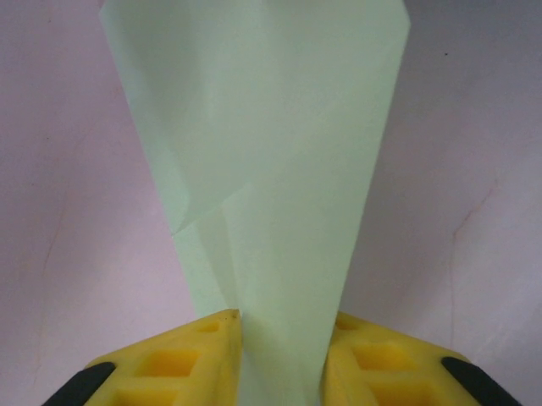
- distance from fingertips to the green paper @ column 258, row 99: 0.075 m
